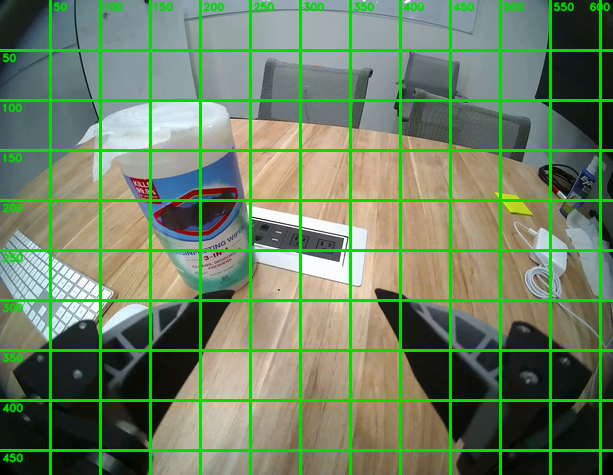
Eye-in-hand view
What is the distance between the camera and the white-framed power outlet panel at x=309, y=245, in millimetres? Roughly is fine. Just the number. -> 372
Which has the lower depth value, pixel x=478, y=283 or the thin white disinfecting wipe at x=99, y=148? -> thin white disinfecting wipe at x=99, y=148
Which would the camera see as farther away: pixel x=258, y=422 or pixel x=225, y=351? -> pixel x=225, y=351
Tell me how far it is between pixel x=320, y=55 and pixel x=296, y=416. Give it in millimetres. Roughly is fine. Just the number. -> 2544
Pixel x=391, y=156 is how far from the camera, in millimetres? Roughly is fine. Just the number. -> 620
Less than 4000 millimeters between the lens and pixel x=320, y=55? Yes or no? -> yes
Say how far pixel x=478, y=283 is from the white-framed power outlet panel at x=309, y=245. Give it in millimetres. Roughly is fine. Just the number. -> 268
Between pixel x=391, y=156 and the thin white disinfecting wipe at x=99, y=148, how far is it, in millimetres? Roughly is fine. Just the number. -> 628
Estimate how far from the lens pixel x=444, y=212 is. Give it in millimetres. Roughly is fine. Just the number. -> 448
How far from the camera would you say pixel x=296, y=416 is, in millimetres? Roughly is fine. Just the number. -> 207
